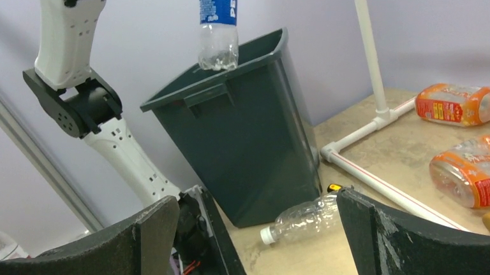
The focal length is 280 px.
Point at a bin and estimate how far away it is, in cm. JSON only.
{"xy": [231, 114], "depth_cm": 45.9}
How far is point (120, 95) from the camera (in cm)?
73.3
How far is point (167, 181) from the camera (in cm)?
52.2
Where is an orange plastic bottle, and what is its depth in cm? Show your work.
Location: (449, 104)
Edge pixels: (466, 126), (469, 87)
Size in the image = √((469 − 466)² + (126 − 87)²) = 39 px
True size ≈ 8.8 cm
Distance from the camera = focal length × true size / size in the image = 280 × 8.8 / 39 = 63.2 cm
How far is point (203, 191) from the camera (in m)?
0.79
